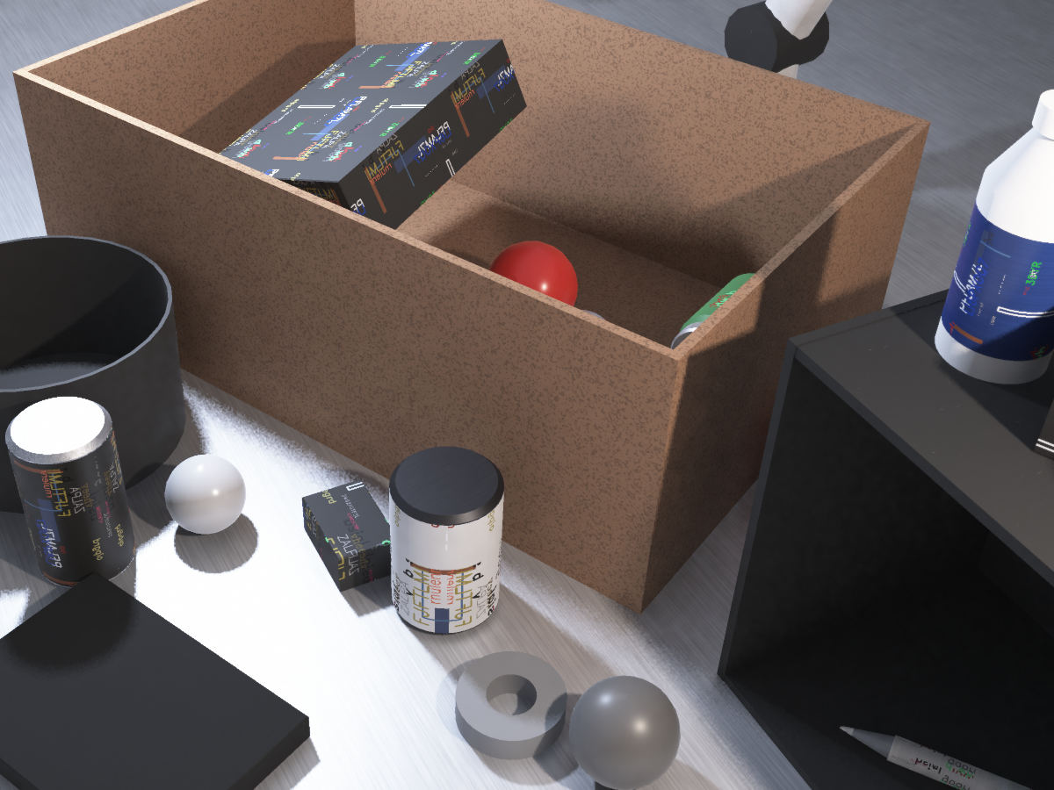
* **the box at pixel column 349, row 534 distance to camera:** 90.4cm
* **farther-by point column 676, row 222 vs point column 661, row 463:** 39.8cm
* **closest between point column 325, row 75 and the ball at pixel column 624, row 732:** the ball at pixel column 624, row 732
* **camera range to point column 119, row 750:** 77.1cm
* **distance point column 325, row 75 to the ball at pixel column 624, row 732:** 63.2cm
